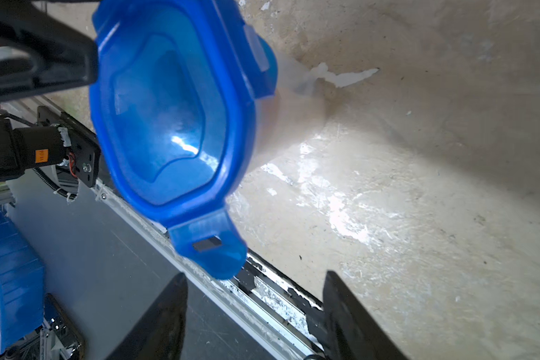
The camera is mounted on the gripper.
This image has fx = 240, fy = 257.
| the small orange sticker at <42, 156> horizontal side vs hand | Left. |
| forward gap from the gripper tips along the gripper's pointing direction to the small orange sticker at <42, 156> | 10.7 inches. |
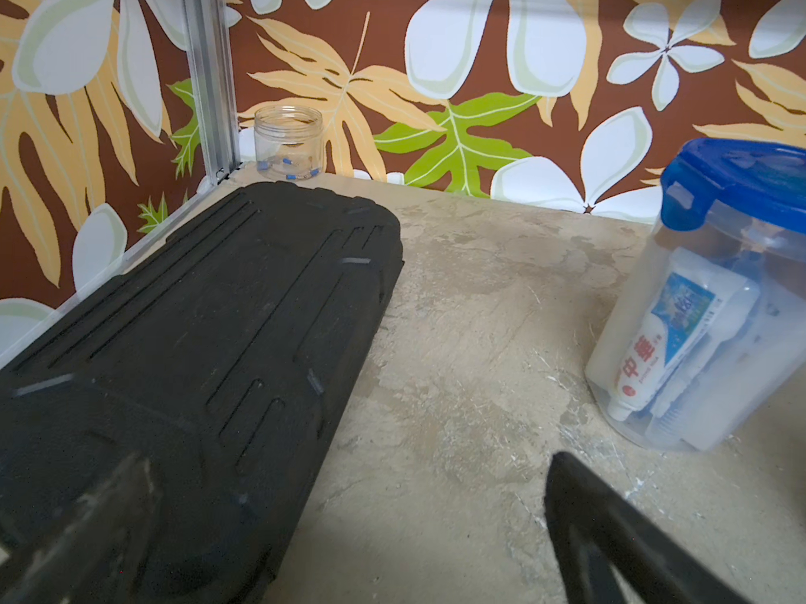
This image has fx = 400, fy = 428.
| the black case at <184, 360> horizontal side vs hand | Left. |
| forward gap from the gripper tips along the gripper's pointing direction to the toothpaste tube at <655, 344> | 3.9 inches. |
